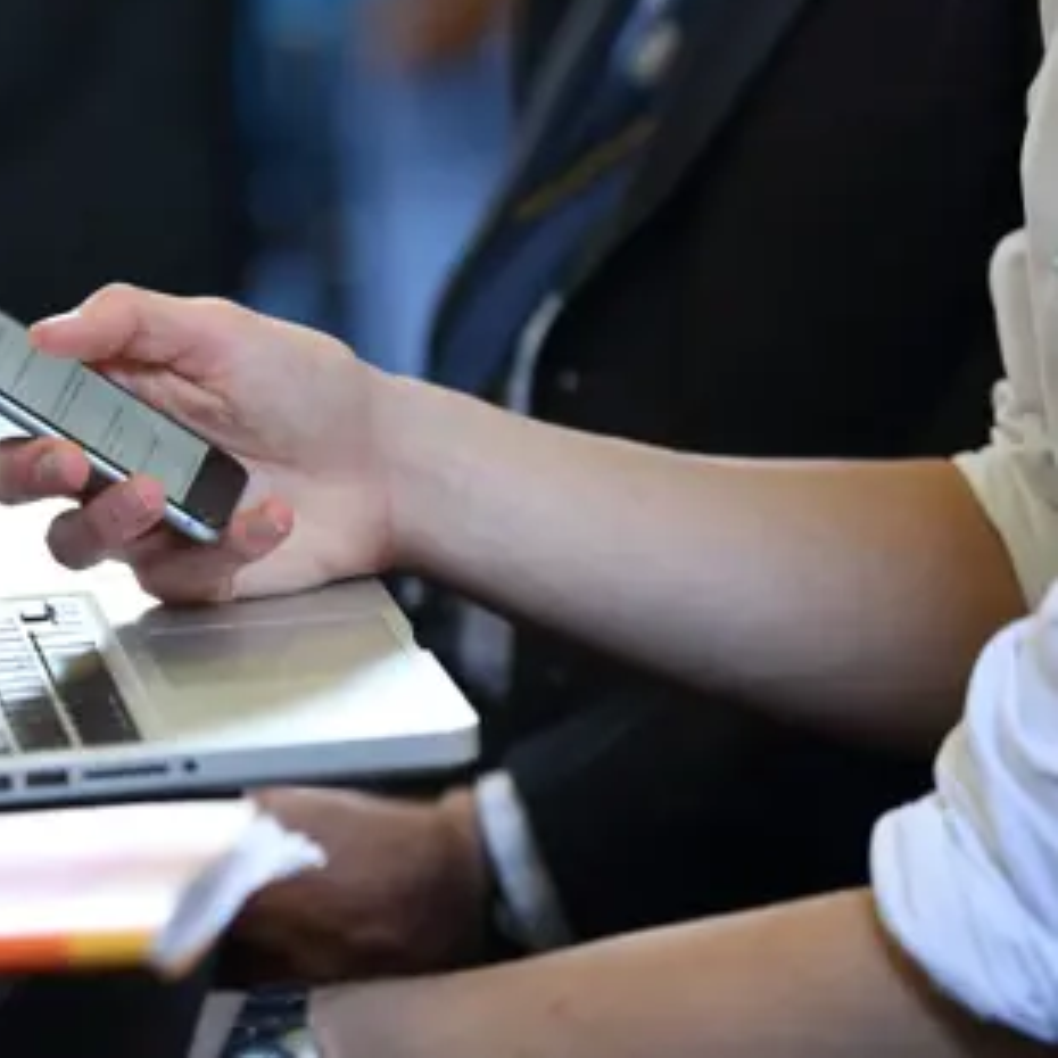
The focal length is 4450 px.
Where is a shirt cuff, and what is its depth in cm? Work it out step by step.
Location: (520, 868)
Endpoints: (486, 776), (547, 947)
Apparent size = √((547 - 486)² + (947 - 776)²) = 182 px
Physical size ≈ 6.8 cm
Depth = focal length · physical size / apparent size = 4450 · 6.8 / 182 = 166.3 cm
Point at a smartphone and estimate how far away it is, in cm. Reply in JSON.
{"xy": [49, 390], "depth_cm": 137.8}
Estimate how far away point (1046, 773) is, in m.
1.252
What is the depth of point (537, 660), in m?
1.794
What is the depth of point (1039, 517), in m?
1.505
